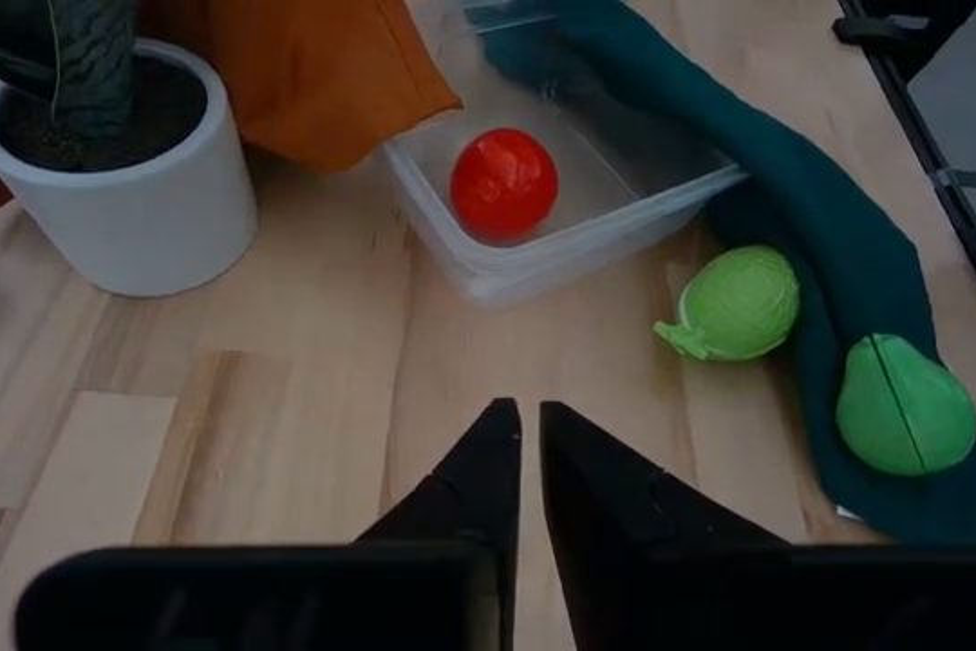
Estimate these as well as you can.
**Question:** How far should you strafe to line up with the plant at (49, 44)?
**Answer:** left 15.1 cm

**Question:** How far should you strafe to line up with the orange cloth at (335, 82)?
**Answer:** left 7.3 cm

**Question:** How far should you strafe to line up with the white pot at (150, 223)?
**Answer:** left 14.7 cm

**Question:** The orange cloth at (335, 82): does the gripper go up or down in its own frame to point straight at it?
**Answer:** up

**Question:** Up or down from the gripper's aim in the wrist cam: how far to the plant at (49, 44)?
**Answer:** up 7.9 cm

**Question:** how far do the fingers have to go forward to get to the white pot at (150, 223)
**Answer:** 14.7 cm

